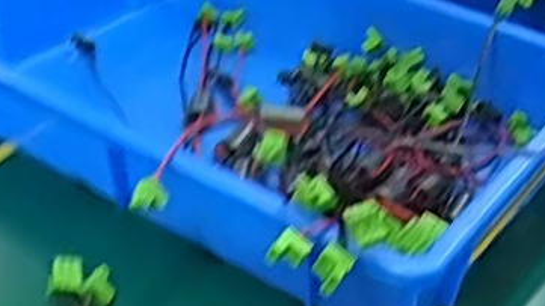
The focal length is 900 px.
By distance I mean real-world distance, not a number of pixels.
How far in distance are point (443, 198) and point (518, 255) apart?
0.082m

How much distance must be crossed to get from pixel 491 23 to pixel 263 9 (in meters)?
0.237

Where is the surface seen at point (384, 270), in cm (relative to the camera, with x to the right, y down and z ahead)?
(5.5, 5.8, 43.7)

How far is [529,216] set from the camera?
1.947ft

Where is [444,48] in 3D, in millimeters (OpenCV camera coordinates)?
(134, -81, 693)

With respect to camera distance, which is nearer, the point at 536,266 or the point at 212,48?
the point at 536,266

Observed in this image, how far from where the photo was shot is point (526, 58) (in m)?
0.637

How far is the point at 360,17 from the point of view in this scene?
0.736 metres

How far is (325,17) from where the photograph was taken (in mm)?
766

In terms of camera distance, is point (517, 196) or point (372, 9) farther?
point (372, 9)

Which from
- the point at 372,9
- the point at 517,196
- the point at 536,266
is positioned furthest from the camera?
the point at 372,9

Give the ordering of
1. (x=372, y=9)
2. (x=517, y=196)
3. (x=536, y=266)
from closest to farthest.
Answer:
1. (x=517, y=196)
2. (x=536, y=266)
3. (x=372, y=9)

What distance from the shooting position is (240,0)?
2.688 feet

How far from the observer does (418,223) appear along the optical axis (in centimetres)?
46.6

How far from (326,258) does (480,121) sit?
10.95 inches

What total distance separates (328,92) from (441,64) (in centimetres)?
9.8

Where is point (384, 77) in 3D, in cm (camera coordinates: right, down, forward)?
(8.6, -5.8, 69.0)

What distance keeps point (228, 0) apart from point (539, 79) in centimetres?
31.4

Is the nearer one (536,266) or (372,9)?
(536,266)

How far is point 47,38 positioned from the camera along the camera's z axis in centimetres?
83.1

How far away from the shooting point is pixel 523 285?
0.597 m

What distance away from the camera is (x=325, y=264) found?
0.430 metres

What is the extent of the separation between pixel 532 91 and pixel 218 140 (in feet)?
0.747
